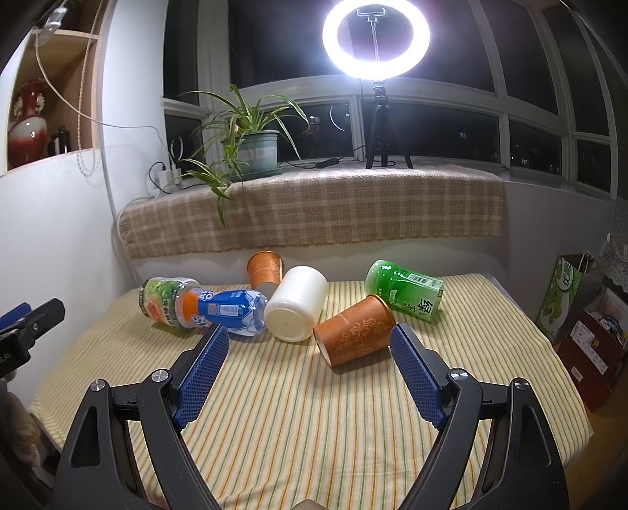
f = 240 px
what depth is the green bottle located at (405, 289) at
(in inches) 13.1in, roughly.
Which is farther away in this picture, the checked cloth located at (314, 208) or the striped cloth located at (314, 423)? The checked cloth is the more distant one.
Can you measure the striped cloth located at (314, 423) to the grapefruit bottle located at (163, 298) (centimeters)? They're about 28.2cm apart.
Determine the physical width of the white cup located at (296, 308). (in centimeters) 6.9cm, roughly.
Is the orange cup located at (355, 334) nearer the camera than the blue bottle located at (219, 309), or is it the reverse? The nearer one is the orange cup.
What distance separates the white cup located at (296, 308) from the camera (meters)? 0.296m or so.
